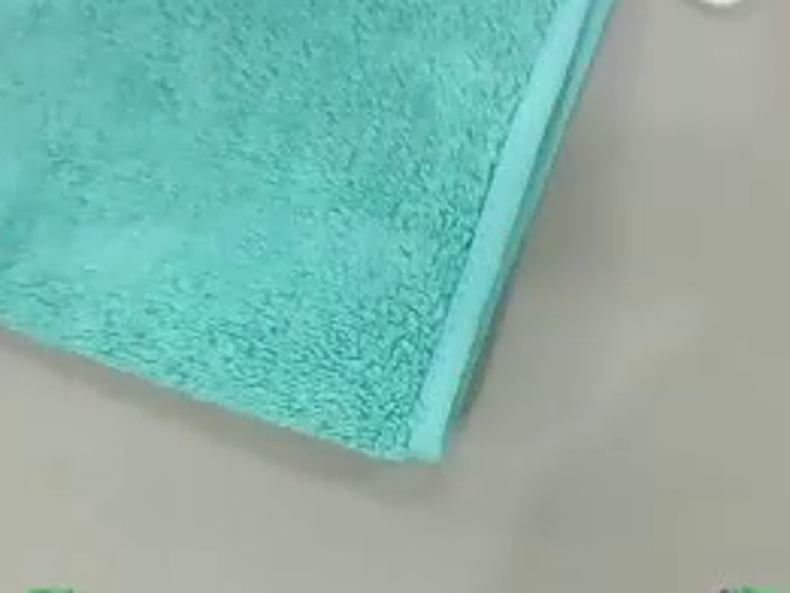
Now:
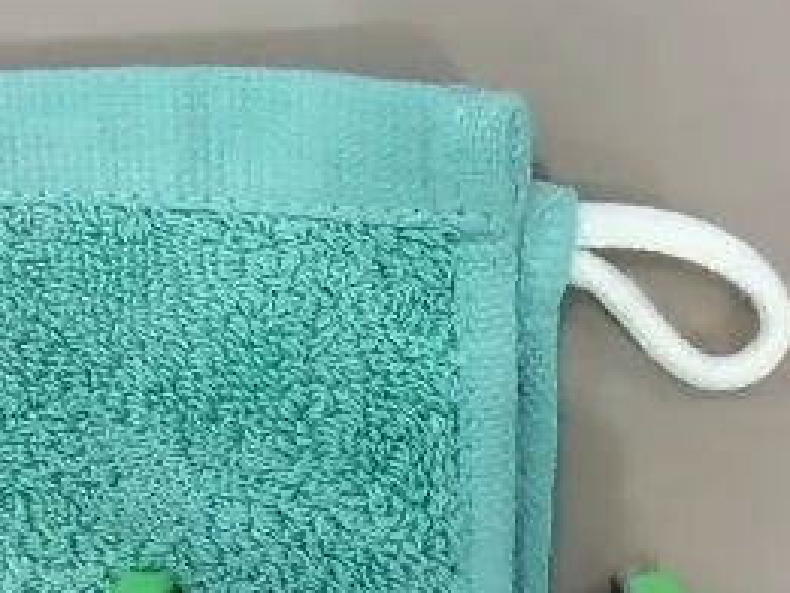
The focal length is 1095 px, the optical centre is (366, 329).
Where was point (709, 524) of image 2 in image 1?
[682, 82]
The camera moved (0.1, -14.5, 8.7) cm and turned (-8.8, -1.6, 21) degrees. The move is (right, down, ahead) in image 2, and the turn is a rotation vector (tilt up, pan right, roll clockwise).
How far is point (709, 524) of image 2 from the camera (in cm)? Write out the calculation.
In image 1: (682, 82)
Lens distortion: too large to triangulate
Depth ≈ 14.4 cm
